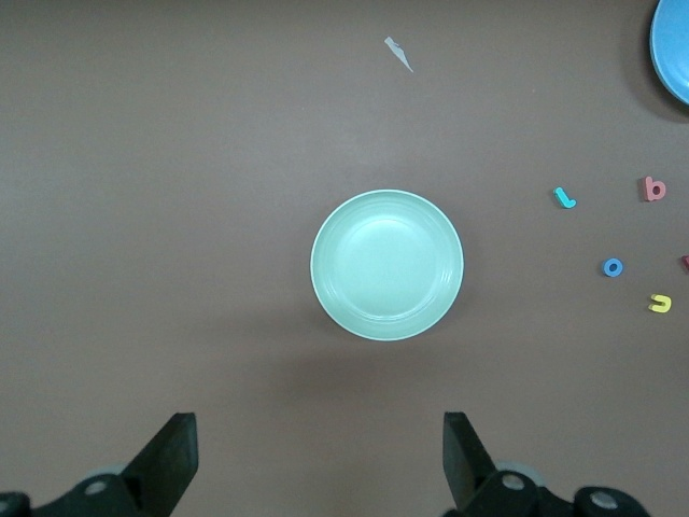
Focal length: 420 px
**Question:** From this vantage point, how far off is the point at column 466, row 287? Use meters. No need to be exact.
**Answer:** 0.57

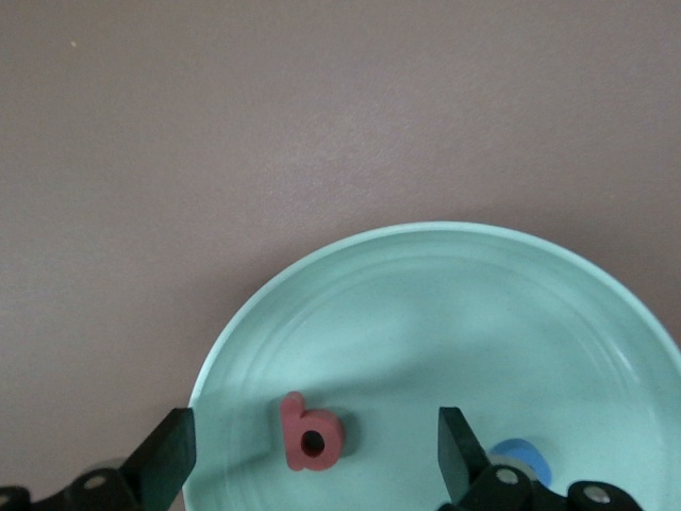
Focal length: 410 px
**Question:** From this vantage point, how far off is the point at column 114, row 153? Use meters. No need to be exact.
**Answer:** 0.18

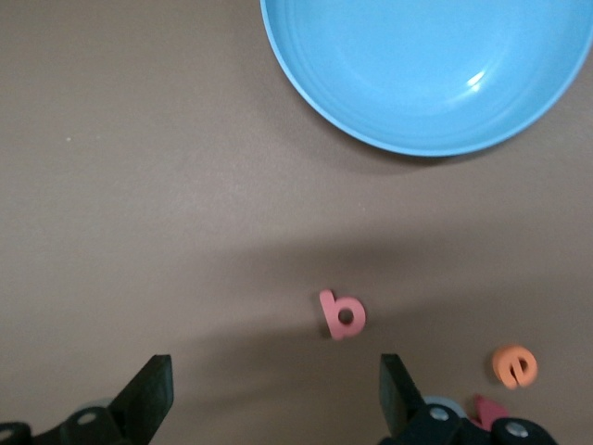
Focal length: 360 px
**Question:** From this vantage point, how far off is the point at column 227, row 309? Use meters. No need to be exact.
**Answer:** 0.23

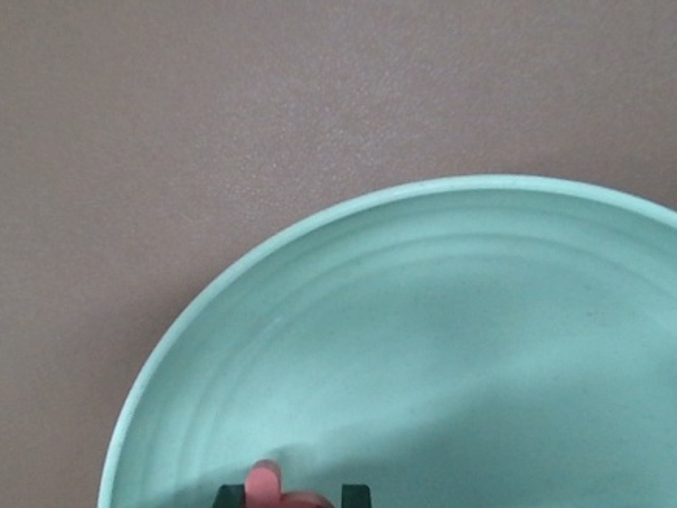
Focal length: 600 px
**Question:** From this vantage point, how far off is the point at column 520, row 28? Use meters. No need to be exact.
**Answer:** 0.16

